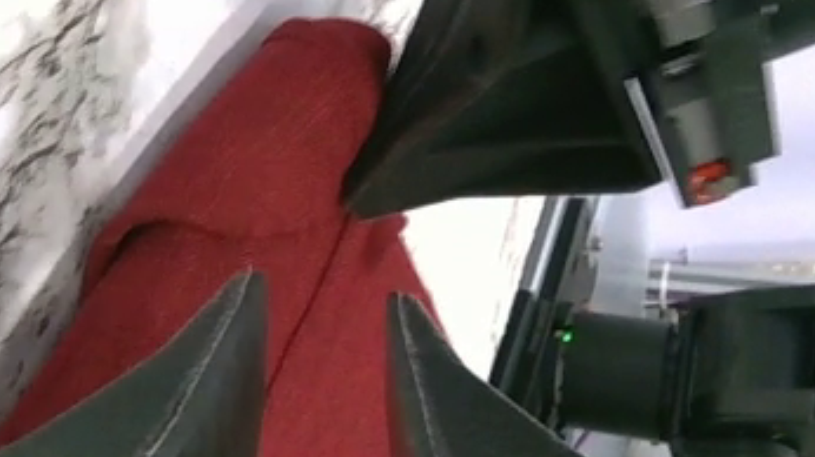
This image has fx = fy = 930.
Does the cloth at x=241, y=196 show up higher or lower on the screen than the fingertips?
higher
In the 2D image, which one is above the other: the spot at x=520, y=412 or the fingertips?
the fingertips
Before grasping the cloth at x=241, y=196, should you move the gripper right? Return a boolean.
false
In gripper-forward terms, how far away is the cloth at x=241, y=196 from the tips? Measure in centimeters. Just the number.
3.7
